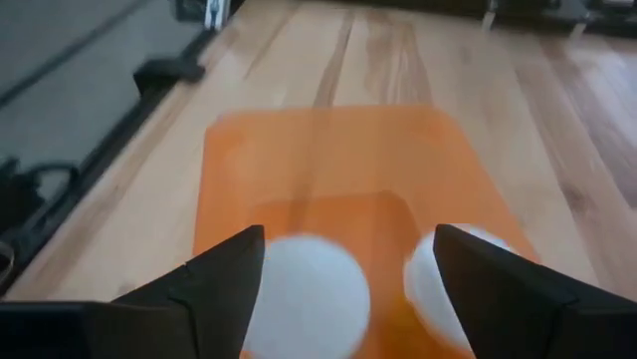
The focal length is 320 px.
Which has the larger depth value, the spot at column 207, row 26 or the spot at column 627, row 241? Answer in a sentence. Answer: Ranking the spot at column 207, row 26 and the spot at column 627, row 241 by depth, the farther comes out as the spot at column 207, row 26.
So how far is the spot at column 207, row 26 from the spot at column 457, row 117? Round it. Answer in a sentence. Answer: The 3D distance between the spot at column 207, row 26 and the spot at column 457, row 117 comes to 29 cm.
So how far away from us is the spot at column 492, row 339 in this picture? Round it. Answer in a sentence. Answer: Measured from the camera, the spot at column 492, row 339 is 8 cm away.
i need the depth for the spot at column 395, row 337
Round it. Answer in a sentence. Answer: Measured from the camera, the spot at column 395, row 337 is 16 cm away.
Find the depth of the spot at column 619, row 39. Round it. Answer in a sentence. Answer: The camera sees the spot at column 619, row 39 at a depth of 39 cm.
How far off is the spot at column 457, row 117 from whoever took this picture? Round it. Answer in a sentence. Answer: The z-distance from the camera to the spot at column 457, row 117 is 28 cm.
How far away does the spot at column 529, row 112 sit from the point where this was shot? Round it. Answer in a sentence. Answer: The distance between the camera and the spot at column 529, row 112 comes out to 29 cm.
